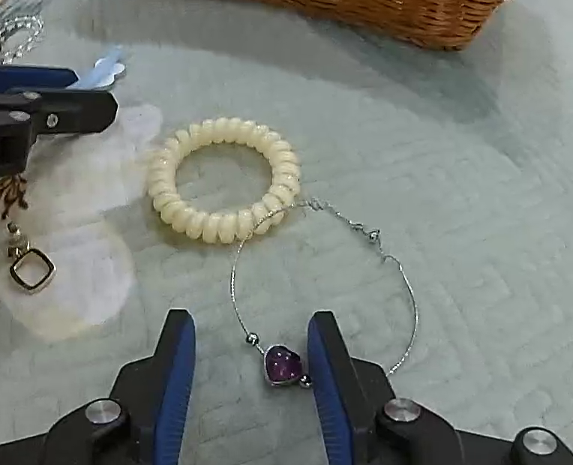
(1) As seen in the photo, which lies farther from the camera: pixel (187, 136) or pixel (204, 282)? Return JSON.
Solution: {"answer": "pixel (187, 136)"}
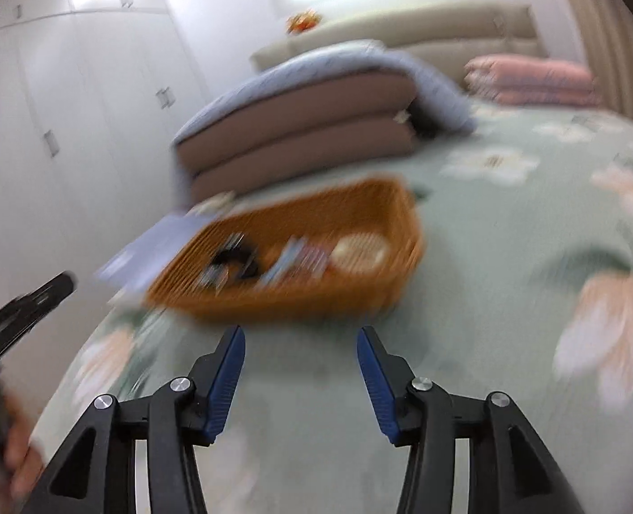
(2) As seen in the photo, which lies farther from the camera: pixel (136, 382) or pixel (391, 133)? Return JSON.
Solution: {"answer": "pixel (391, 133)"}
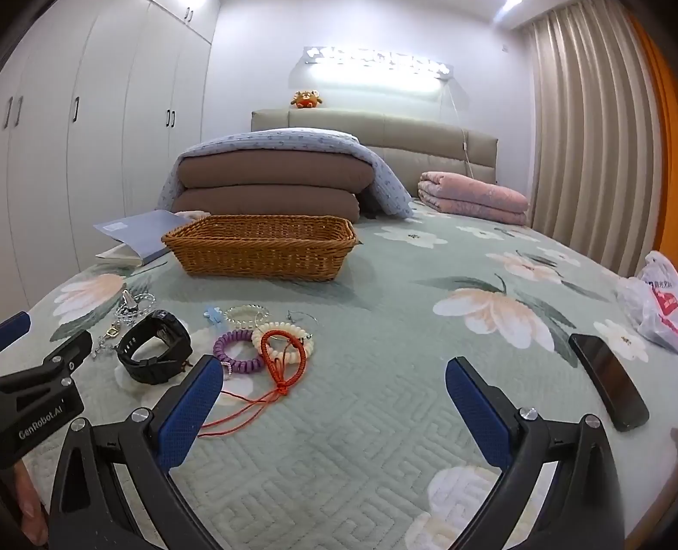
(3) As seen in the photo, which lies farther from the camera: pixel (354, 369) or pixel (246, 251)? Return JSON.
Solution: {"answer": "pixel (246, 251)"}
